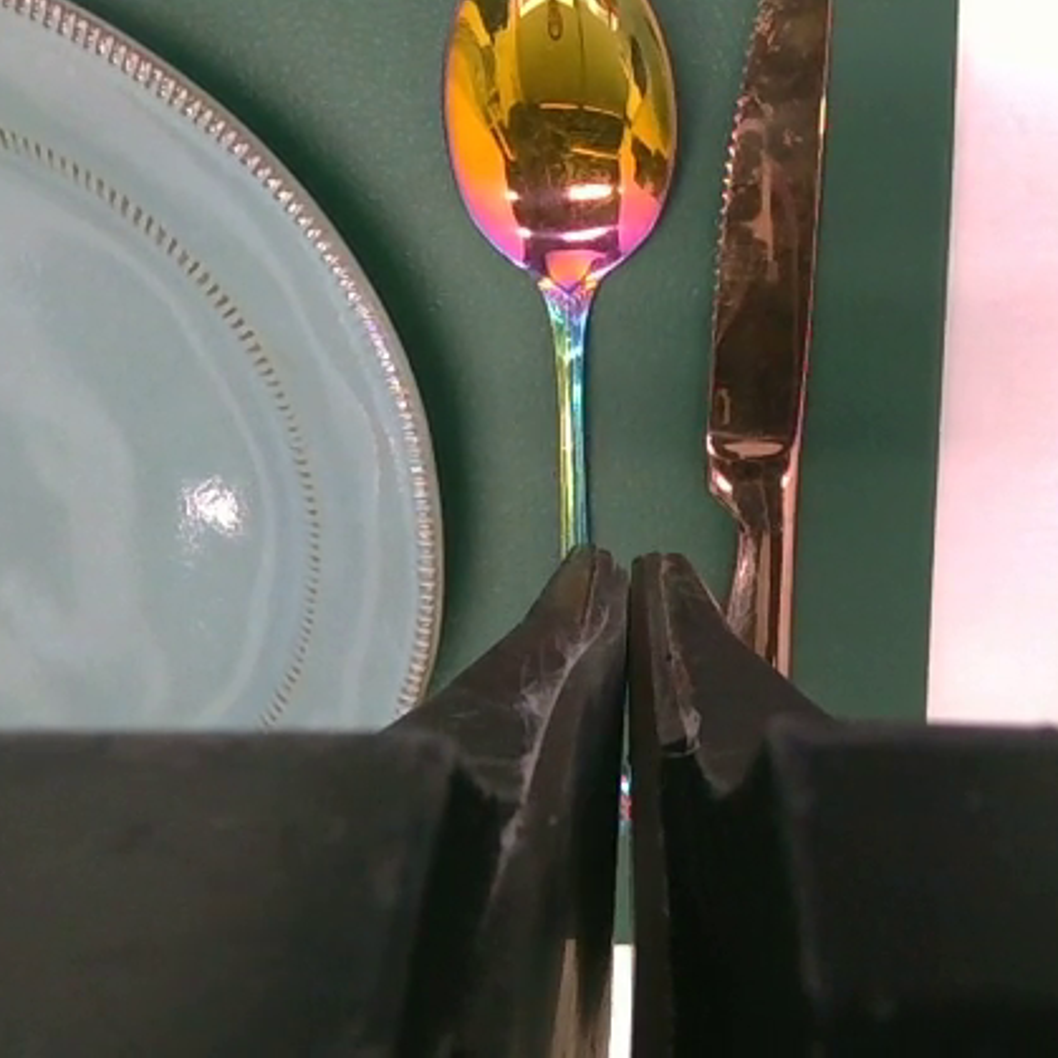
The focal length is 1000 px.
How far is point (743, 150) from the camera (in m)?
0.194
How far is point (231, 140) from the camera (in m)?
0.176
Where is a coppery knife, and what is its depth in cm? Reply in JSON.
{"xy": [771, 253], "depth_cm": 19.9}
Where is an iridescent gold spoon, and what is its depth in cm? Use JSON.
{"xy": [559, 87], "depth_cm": 16.9}
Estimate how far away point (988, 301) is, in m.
0.206
